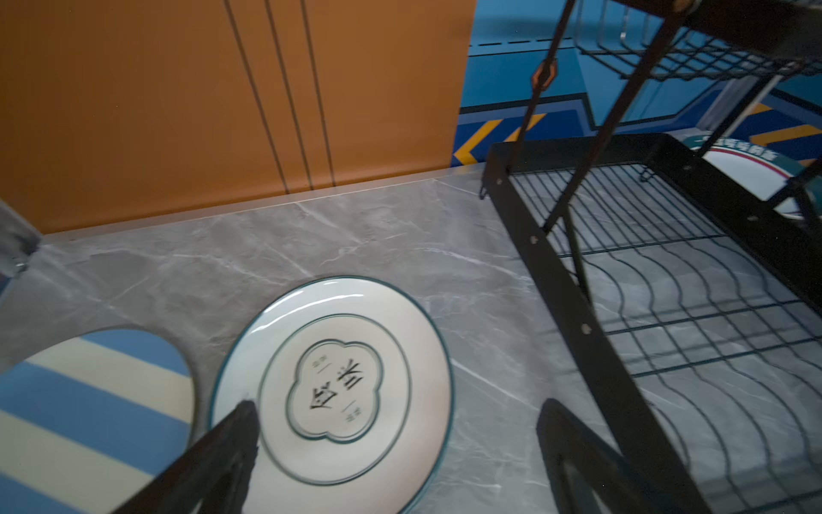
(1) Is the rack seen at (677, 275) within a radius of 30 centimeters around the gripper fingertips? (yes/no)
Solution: No
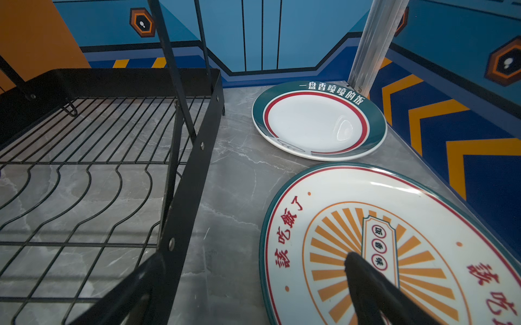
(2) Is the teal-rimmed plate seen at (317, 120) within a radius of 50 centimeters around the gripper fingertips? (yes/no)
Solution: Yes
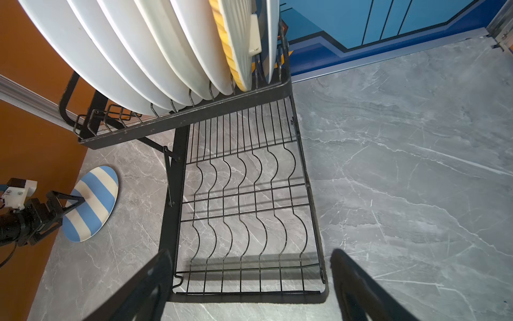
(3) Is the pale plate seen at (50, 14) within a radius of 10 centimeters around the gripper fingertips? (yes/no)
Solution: No
